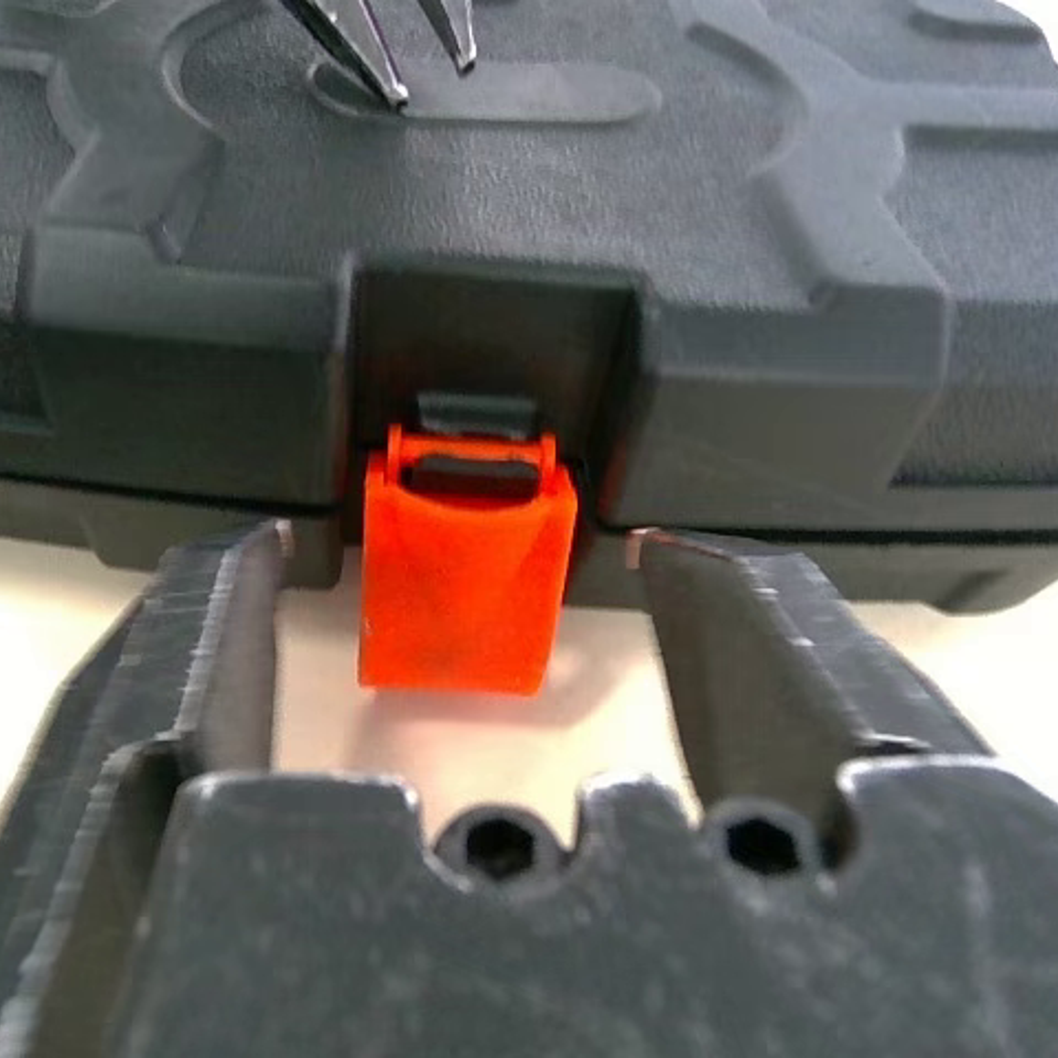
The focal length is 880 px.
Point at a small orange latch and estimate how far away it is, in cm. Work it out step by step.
Pixel: (461, 558)
Endpoints: (361, 557), (570, 566)
Apparent span = √((570 - 361)² + (566 - 557)²) = 209 px
Physical span ≈ 2.8 cm
Distance from the camera = focal length · physical span / apparent span = 880 · 2.8 / 209 = 11.8 cm
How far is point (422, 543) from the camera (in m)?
0.115
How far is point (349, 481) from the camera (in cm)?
12.2
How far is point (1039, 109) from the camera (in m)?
0.134
